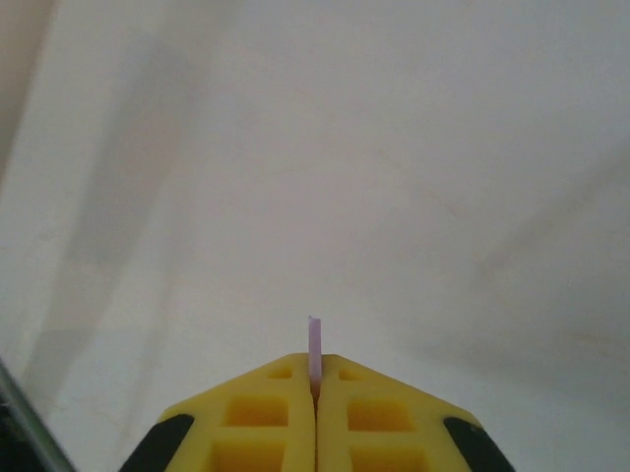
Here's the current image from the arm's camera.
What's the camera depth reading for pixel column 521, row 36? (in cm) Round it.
Around 16 centimetres

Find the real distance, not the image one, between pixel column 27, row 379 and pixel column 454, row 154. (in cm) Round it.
Around 43 centimetres

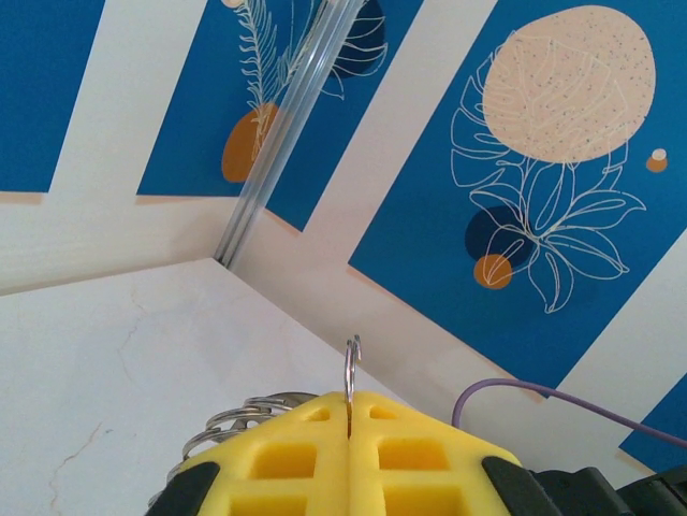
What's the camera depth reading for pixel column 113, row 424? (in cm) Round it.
Around 42 centimetres

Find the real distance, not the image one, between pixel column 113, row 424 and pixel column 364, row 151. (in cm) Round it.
Around 58 centimetres

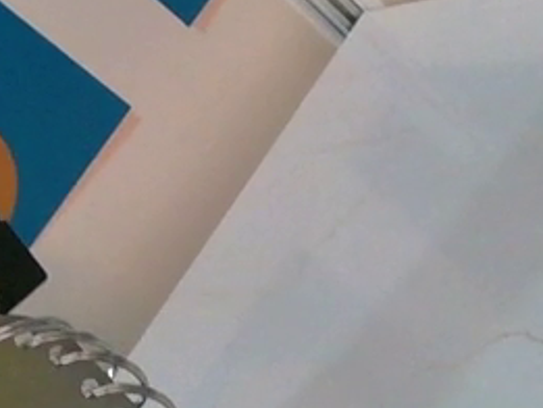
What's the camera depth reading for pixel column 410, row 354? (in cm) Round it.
Around 53 centimetres

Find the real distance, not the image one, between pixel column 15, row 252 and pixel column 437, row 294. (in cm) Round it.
Around 35 centimetres

